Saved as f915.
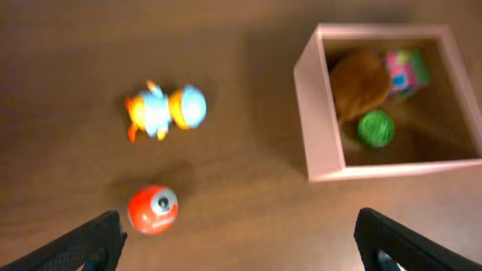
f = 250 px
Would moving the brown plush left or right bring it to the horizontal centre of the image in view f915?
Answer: Left
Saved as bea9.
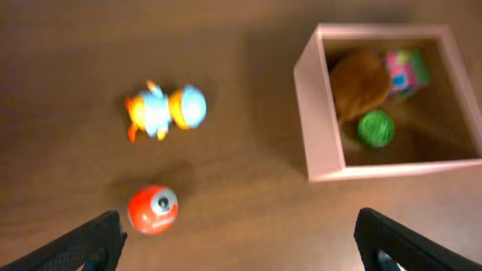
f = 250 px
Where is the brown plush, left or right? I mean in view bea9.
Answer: Right
